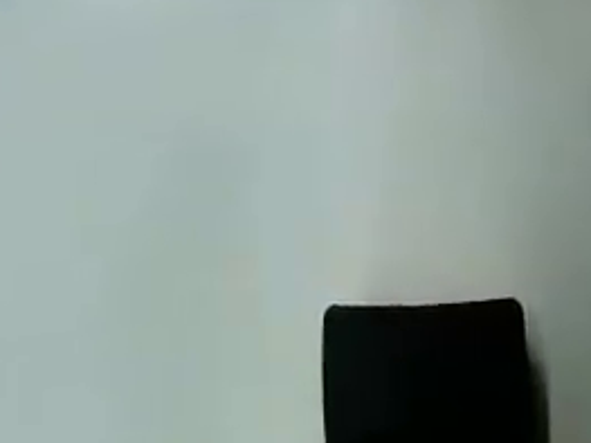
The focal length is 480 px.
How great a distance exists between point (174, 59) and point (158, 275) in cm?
10.8

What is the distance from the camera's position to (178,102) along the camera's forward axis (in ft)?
0.68

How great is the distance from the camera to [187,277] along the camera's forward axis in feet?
0.57

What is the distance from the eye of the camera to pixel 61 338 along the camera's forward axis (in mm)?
188

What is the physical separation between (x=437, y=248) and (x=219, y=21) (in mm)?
158

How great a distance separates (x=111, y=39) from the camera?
25.1cm

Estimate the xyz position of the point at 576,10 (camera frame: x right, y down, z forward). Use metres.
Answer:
(0.111, -0.093, 0.160)

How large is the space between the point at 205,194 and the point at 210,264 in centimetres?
2.8

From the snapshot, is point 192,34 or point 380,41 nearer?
point 380,41

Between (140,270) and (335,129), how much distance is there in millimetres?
93

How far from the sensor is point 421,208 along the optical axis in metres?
0.15

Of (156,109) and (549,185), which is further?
(156,109)

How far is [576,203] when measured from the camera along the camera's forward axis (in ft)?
0.44

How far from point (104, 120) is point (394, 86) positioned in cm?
14.4

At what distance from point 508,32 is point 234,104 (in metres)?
0.12

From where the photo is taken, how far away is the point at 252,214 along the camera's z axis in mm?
172

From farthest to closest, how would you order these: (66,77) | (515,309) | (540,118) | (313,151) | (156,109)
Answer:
(66,77), (156,109), (313,151), (540,118), (515,309)

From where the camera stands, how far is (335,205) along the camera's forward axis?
0.16m

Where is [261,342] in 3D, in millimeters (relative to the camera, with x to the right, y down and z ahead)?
(-12, 39, 154)

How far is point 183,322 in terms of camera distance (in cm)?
16.7

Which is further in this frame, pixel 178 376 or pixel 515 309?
pixel 178 376

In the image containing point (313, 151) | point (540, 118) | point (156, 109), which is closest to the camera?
point (540, 118)

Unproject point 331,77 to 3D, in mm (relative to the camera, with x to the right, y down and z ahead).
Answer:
(12, -57, 183)
